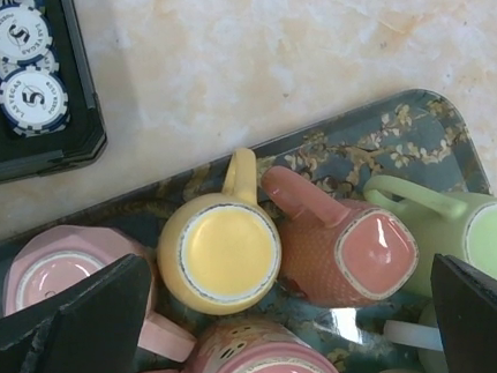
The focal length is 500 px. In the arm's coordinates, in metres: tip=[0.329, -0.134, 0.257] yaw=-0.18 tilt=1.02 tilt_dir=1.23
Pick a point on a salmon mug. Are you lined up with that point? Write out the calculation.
Salmon mug: pixel (70, 250)
Spot straight below the gripper: (228, 269)
Offset right in the picture ≈ -0.080 m
Offset up in the picture ≈ 0.009 m
Picture right, in the arm's axes = (cos(yaw), sin(yaw)) = (cos(-0.18), sin(-0.18)) = (0.984, -0.179)
Picture up, in the arm's axes = (-sin(yaw), cos(yaw)) = (0.179, 0.984)
Move = offset right × picture right + offset up × picture up = -0.080 × (0.984, -0.179) + 0.009 × (0.179, 0.984) = (-0.077, 0.023) m
Target = tip + move = (0.329, -0.134) + (-0.077, 0.023) = (0.252, -0.111) m
Length of the move = √((-0.077)² + 0.023²) = 0.080 m
Lined up (within 0.02 m)? 0.080 ≥ 0.02, so no
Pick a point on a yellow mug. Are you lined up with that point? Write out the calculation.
Yellow mug: pixel (220, 238)
Spot straight below the gripper: (228, 269)
Offset right in the picture ≈ -0.004 m
Offset up in the picture ≈ 0.017 m
Picture right, in the arm's axes = (cos(yaw), sin(yaw)) = (cos(-0.18), sin(-0.18)) = (0.984, -0.179)
Picture up, in the arm's axes = (-sin(yaw), cos(yaw)) = (0.179, 0.984)
Move = offset right × picture right + offset up × picture up = -0.004 × (0.984, -0.179) + 0.017 × (0.179, 0.984) = (-0.001, 0.017) m
Target = tip + move = (0.329, -0.134) + (-0.001, 0.017) = (0.328, -0.117) m
Length of the move = √((-0.001)² + 0.017²) = 0.017 m
Lined up (within 0.02 m)? 0.017 < 0.02, so yes
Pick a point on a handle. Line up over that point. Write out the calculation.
Handle: pixel (295, 194)
Spot straight below the gripper: (228, 269)
Offset right in the picture ≈ 0.047 m
Offset up in the picture ≈ 0.048 m
Picture right, in the arm's axes = (cos(yaw), sin(yaw)) = (cos(-0.18), sin(-0.18)) = (0.984, -0.179)
Picture up, in the arm's axes = (-sin(yaw), cos(yaw)) = (0.179, 0.984)
Move = offset right × picture right + offset up × picture up = 0.047 × (0.984, -0.179) + 0.048 × (0.179, 0.984) = (0.055, 0.039) m
Target = tip + move = (0.329, -0.134) + (0.055, 0.039) = (0.384, -0.095) m
Length of the move = √(0.055² + 0.039²) = 0.067 m
Lined up already (within 0.02 m)? 0.067 ≥ 0.02, so no
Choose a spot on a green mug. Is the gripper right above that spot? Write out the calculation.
Green mug: pixel (465, 225)
Spot straight below the gripper: (228, 269)
Offset right in the picture ≈ 0.150 m
Offset up in the picture ≈ 0.028 m
Picture right, in the arm's axes = (cos(yaw), sin(yaw)) = (cos(-0.18), sin(-0.18)) = (0.984, -0.179)
Picture up, in the arm's axes = (-sin(yaw), cos(yaw)) = (0.179, 0.984)
Move = offset right × picture right + offset up × picture up = 0.150 × (0.984, -0.179) + 0.028 × (0.179, 0.984) = (0.153, 0.001) m
Target = tip + move = (0.329, -0.134) + (0.153, 0.001) = (0.482, -0.133) m
Length of the move = √(0.153² + 0.001²) = 0.153 m
Lined up (within 0.02 m)? 0.153 ≥ 0.02, so no
